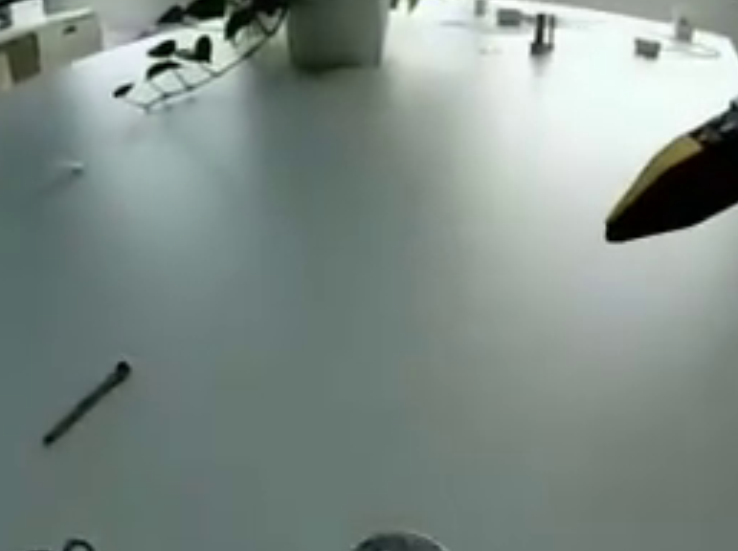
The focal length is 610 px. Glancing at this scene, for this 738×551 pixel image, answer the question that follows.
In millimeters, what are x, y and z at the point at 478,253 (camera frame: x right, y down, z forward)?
(59, -12, 329)

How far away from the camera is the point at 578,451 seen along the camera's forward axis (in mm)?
204

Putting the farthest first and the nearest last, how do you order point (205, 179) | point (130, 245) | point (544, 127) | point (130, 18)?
point (130, 18) > point (544, 127) > point (205, 179) > point (130, 245)

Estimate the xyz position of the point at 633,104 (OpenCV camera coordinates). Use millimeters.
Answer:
(299, -202, 633)

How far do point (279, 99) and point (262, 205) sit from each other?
0.283m

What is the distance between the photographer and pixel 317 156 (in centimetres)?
46.7

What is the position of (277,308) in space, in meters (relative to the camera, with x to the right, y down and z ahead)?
(-0.044, 0.015, 0.288)

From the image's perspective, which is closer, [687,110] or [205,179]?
[205,179]

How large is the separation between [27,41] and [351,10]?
2694mm

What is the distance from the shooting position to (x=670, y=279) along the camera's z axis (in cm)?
30.4

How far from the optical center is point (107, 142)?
21.24 inches

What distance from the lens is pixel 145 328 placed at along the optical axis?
0.906ft

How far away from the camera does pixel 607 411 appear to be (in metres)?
0.221

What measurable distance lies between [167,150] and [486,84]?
14.64 inches

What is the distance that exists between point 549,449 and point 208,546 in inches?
4.87

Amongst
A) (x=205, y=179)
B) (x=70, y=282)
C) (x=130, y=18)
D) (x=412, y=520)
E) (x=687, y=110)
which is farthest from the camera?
(x=130, y=18)

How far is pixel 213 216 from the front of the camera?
37.9 cm

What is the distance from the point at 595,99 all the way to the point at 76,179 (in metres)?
0.545

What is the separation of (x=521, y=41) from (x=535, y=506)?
37.19 inches

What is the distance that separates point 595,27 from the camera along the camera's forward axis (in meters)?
1.259

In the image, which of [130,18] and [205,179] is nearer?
[205,179]

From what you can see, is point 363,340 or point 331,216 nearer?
point 363,340

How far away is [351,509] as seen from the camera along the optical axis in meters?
0.187
